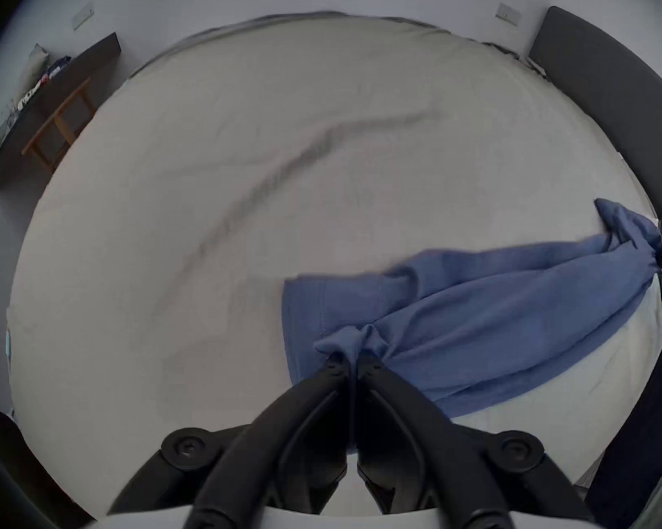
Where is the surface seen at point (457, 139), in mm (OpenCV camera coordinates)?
(161, -161, 241)

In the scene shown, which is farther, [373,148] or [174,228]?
[373,148]

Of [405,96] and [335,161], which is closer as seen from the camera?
[335,161]

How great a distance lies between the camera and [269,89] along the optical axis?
281mm

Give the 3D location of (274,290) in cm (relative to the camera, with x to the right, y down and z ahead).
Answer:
(-4.1, 1.9, 16.5)

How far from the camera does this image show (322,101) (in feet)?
0.862

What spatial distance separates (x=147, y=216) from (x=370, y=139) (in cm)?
25.2

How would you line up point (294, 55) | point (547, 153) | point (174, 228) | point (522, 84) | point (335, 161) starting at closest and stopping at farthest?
point (174, 228) < point (335, 161) < point (547, 153) < point (294, 55) < point (522, 84)

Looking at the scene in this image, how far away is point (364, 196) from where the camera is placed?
19.8cm

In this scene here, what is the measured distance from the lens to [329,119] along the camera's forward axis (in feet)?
0.801

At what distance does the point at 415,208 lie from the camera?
7.66 inches

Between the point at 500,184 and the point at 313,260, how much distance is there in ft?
0.760

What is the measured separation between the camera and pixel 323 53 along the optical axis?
0.352 metres

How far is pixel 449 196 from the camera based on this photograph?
0.202 m

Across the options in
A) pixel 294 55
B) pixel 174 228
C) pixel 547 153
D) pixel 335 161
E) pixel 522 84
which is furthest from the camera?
pixel 522 84

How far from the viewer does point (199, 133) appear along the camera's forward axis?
0.785ft

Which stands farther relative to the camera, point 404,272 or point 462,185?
point 462,185

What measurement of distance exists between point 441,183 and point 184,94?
457 mm

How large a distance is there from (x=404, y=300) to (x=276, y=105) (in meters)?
0.286

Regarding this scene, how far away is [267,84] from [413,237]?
0.329 m

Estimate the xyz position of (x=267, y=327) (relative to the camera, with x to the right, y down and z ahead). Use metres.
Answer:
(-0.044, 0.043, 0.155)

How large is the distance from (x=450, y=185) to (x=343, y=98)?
0.193 m

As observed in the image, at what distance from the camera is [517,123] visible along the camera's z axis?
0.284 metres
